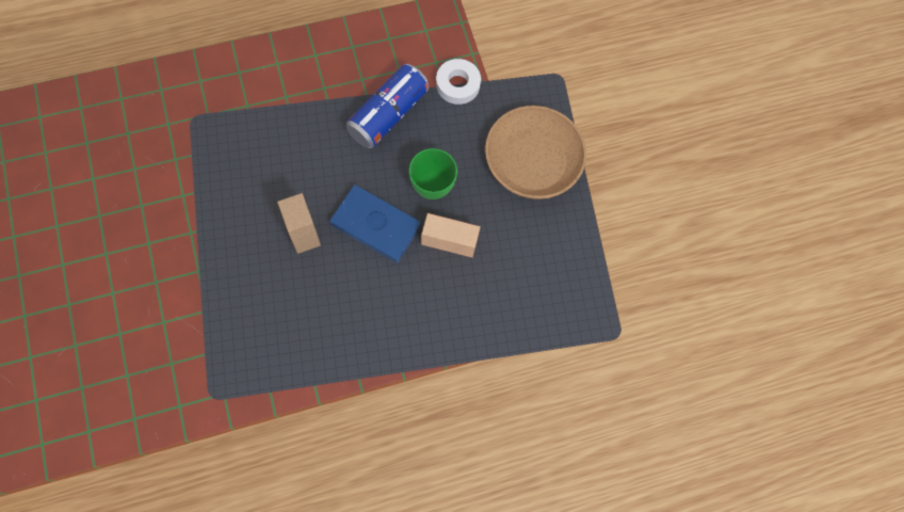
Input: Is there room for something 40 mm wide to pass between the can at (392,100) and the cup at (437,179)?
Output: Yes
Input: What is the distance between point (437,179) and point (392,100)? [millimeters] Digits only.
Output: 132
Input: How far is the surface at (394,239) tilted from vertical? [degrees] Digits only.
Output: 90
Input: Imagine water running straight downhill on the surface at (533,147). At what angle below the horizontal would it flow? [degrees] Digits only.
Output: 0
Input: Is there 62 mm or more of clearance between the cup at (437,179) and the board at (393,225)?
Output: No
